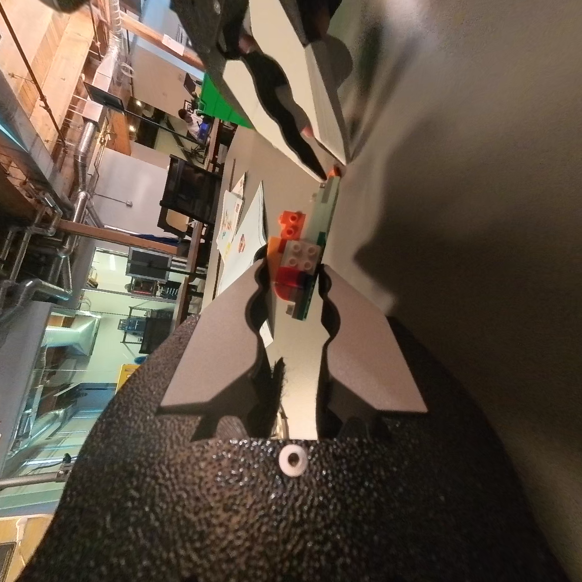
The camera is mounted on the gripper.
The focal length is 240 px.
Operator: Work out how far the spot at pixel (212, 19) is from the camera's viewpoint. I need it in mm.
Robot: Approximately 150 millimetres.
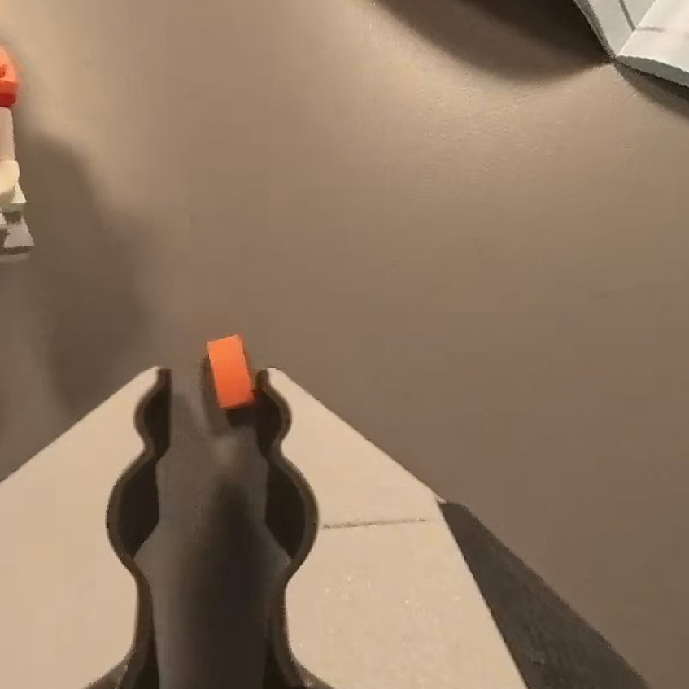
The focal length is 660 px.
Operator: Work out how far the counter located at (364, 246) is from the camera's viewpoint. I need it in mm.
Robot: Approximately 169 millimetres.
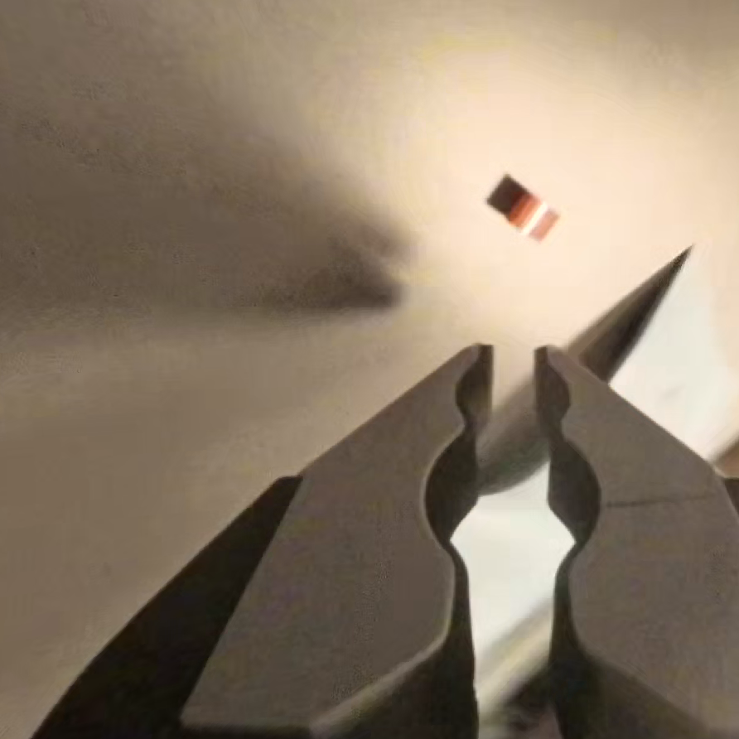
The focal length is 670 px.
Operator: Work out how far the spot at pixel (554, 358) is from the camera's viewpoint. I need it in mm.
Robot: Approximately 120 millimetres.
